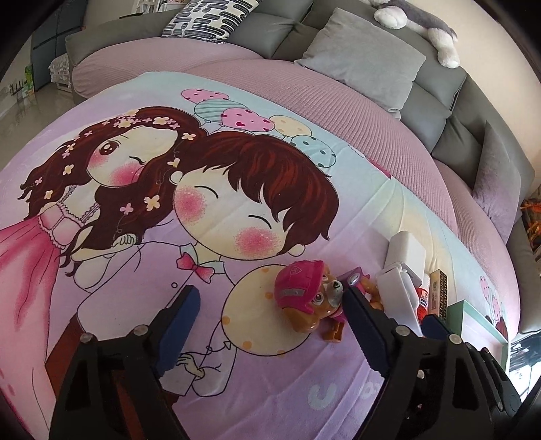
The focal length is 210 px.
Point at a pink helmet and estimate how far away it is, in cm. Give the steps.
Location: (297, 283)
Endpoints: (293, 307), (302, 260)
Size in pixels = sqrt((302 - 293)^2 + (307 - 260)^2) = 48 px
True size ≈ 2.7 cm
Distance from the camera = focal length * true size / size in pixels = 210 * 2.7 / 48 = 11.8 cm
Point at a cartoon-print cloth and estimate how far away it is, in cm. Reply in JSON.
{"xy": [247, 376], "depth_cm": 10.0}
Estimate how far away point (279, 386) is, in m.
0.101
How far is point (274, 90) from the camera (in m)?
0.335
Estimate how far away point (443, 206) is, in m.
0.334
